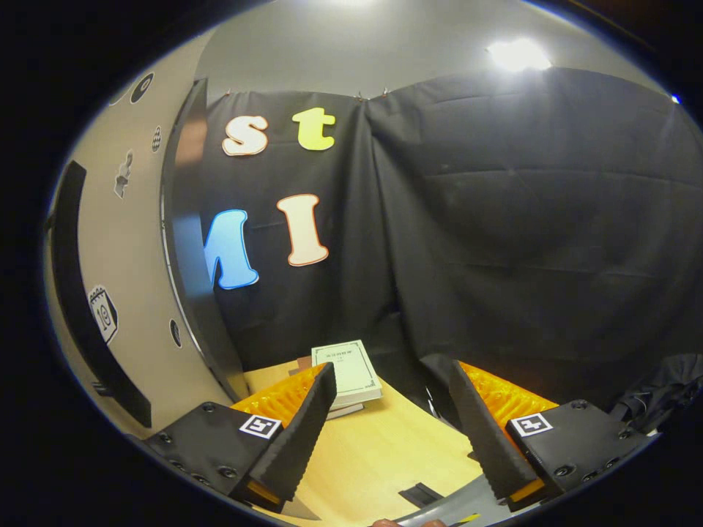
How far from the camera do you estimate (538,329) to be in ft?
1.92

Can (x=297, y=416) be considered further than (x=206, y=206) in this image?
No

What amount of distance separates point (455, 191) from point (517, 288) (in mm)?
453

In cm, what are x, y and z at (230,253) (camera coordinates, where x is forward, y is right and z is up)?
(75.4, -43.5, 4.1)

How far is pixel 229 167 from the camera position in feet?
2.38

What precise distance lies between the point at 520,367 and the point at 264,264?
1077 mm

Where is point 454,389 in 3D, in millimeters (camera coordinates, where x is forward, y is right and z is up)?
(116, 61, -91)

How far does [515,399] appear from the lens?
72mm

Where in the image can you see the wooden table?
[390,454]

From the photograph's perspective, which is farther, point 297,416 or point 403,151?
point 403,151

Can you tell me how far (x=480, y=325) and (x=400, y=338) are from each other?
392 mm

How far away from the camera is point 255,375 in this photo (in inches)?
29.81

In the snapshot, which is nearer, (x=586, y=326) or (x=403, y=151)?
(x=586, y=326)

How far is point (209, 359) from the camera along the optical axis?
0.34 meters

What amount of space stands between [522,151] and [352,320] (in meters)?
1.01

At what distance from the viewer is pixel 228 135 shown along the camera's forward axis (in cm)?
69.4

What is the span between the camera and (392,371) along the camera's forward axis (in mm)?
1046

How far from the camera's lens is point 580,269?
458 mm
